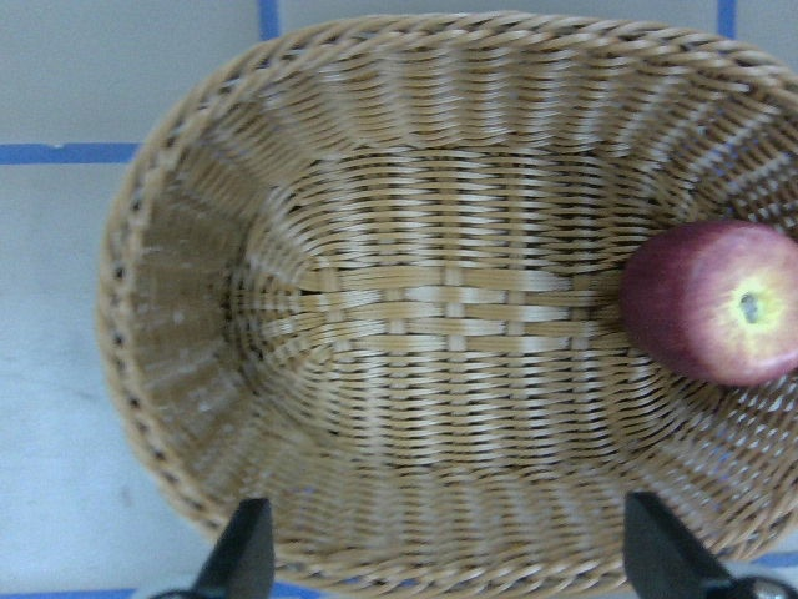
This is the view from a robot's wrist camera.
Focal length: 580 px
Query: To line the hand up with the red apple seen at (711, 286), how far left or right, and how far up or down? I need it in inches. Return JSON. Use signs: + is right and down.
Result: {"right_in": 4.6, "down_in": -2.1}
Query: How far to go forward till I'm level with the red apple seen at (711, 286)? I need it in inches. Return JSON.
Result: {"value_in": 3.4}
